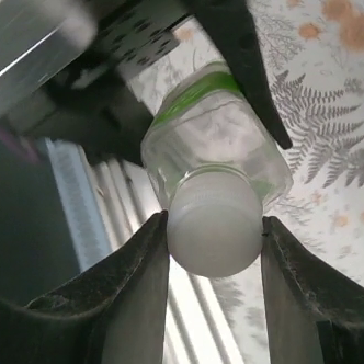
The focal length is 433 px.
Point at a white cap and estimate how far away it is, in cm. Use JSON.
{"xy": [213, 218], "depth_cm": 13.2}
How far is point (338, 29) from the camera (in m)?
0.460
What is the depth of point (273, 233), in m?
0.122
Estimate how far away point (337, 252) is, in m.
0.396
